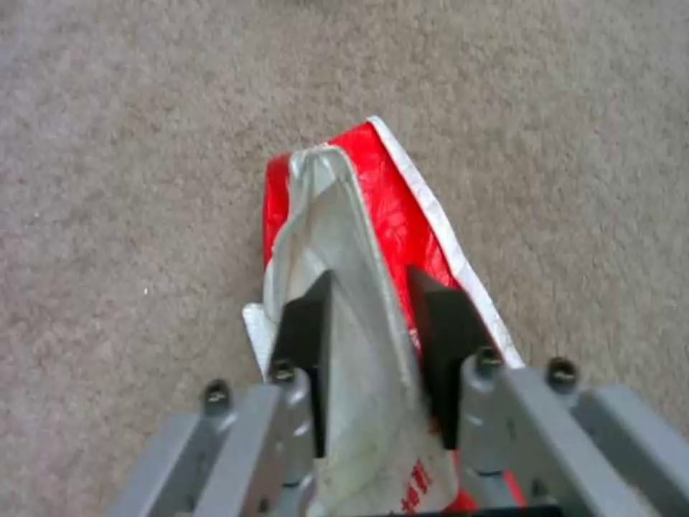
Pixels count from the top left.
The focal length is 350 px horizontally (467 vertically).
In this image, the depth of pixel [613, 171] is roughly 20.3 centimeters.
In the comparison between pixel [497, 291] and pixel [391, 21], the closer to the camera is pixel [497, 291].
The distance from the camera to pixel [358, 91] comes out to 19.8 centimeters.
